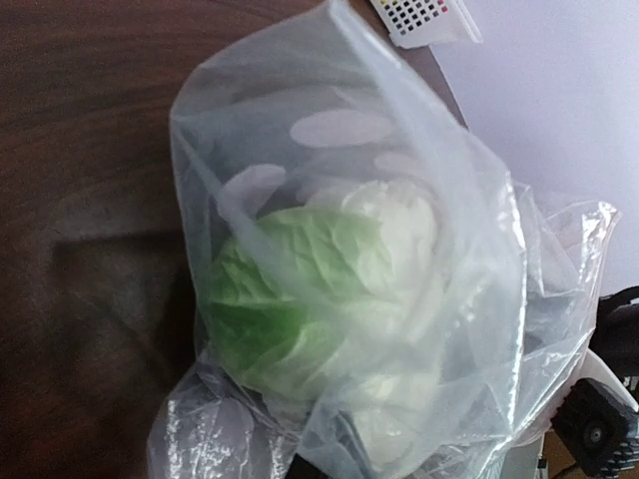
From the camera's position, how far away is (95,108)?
4.17 inches

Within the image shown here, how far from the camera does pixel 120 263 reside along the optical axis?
107 millimetres

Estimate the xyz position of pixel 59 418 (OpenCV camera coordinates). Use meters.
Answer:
(-0.088, 0.055, 0.076)

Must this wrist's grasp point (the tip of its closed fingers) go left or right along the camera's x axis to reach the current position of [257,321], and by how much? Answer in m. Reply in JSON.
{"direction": "left", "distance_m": 0.024}

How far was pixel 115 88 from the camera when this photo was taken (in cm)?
11.3

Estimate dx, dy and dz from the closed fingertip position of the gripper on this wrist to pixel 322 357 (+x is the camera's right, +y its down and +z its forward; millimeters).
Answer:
(-3, -20, 7)

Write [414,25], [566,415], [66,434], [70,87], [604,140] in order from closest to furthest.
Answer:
[66,434], [70,87], [566,415], [414,25], [604,140]

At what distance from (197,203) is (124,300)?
5.1 cm

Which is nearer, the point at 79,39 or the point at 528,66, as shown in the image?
the point at 79,39

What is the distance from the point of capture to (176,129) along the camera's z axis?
0.135 metres

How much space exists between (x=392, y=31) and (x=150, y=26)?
0.361m

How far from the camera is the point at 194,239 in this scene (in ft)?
0.427

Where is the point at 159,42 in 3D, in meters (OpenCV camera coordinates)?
(-0.085, -0.105, 0.133)

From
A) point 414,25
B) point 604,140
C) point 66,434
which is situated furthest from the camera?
point 604,140

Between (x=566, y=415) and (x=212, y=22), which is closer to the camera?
(x=566, y=415)

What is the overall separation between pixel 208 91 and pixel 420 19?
1.116 ft

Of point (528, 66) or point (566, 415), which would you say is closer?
point (566, 415)

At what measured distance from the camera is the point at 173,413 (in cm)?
10.8

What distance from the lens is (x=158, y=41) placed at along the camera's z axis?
13.3 centimetres

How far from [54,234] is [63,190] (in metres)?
0.017

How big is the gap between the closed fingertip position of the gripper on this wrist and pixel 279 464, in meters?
0.062

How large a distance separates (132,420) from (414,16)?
476 mm

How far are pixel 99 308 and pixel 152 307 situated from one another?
0.069 ft

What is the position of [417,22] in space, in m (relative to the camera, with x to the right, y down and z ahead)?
(0.116, -0.292, 0.354)

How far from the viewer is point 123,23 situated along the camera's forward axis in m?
0.117

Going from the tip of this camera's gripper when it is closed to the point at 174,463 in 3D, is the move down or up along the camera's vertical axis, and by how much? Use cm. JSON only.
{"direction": "down", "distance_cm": 2.8}

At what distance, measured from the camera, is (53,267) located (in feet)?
0.285
